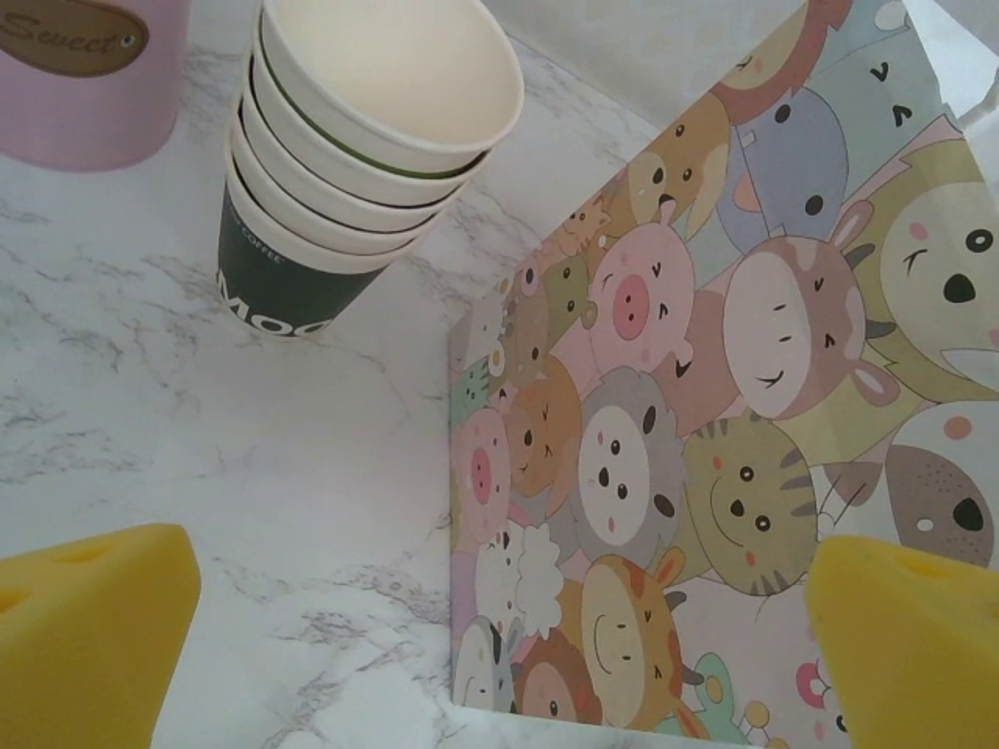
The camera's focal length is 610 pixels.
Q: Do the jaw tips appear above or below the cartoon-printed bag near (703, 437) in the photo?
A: Below
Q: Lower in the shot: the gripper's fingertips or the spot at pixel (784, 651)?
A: The spot at pixel (784, 651)
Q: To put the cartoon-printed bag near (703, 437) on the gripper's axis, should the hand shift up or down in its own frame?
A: Down
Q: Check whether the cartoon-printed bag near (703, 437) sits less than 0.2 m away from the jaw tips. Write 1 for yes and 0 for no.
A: 1
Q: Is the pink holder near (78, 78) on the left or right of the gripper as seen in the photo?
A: Left
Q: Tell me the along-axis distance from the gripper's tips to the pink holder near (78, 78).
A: 20.8 cm
